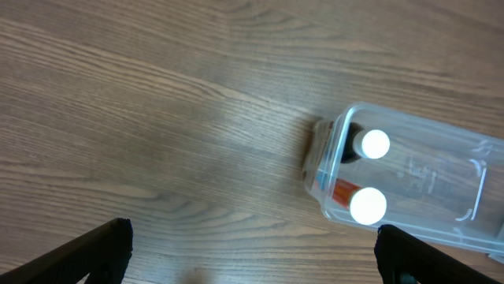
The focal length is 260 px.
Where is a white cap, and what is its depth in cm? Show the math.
Position in the image: (368, 202)
Edge pixels: (368, 187), (368, 224)
Apparent span = 224 − 187 = 37 px
True span ≈ 3.4 cm
Depth = focal length × true span / apparent span = 260 × 3.4 / 37 = 23.9 cm
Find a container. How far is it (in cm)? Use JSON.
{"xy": [436, 176], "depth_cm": 40.0}
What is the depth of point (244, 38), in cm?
34.7
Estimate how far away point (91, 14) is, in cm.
31.8
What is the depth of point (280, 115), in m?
0.359
